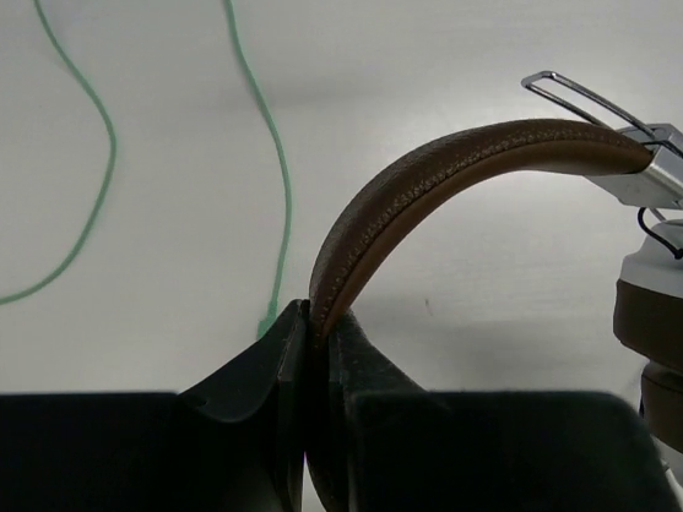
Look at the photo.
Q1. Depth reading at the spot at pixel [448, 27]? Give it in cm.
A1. That's 34.3 cm.

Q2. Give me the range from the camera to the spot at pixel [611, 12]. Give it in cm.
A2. 34.1 cm from the camera.

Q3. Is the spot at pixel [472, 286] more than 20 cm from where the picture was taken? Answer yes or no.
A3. yes

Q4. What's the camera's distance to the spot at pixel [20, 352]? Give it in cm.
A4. Estimated at 34.0 cm.

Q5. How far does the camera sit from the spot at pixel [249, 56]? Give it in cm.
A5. Depth: 34.6 cm.

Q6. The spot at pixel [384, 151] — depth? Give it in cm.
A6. Maybe 34.1 cm.

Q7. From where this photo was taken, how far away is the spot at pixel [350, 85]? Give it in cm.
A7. I'd say 34.3 cm.

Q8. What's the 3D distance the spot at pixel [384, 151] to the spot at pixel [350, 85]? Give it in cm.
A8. That's roughly 5.4 cm.

